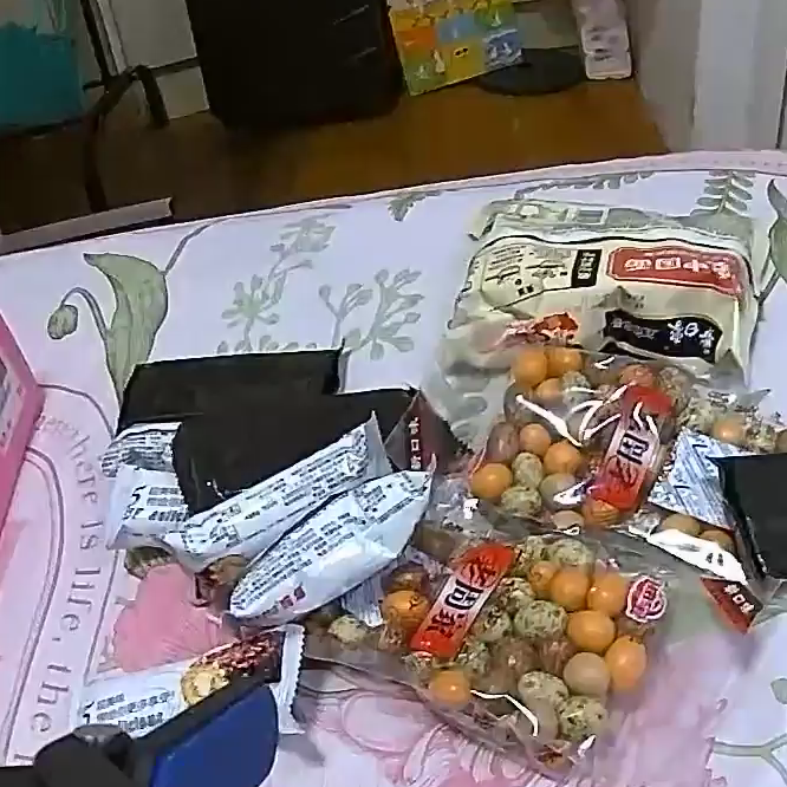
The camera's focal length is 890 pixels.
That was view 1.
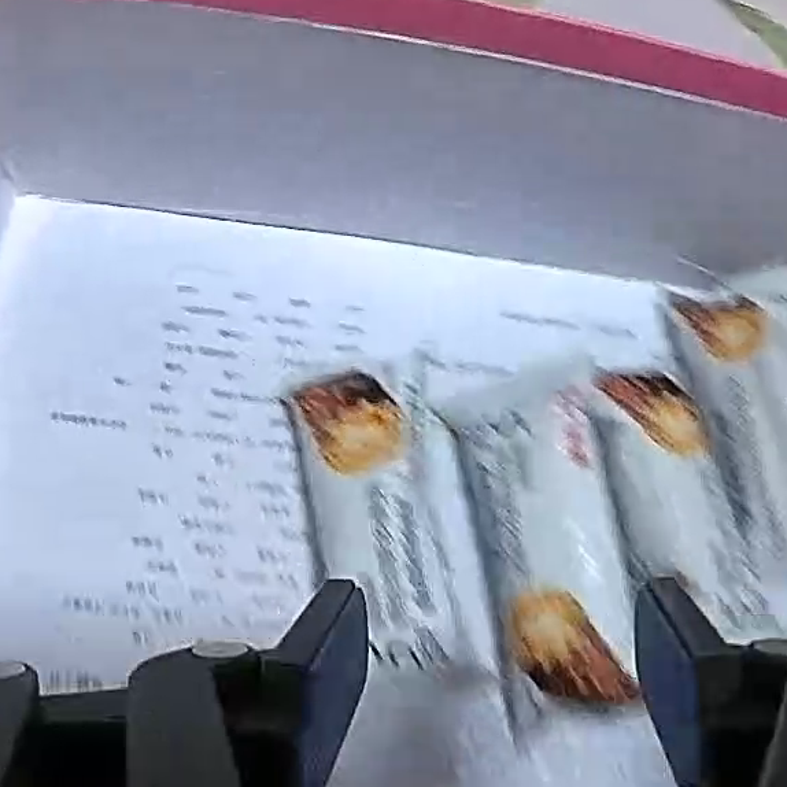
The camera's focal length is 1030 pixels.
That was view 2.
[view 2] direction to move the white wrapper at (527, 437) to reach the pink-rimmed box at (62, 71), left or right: left
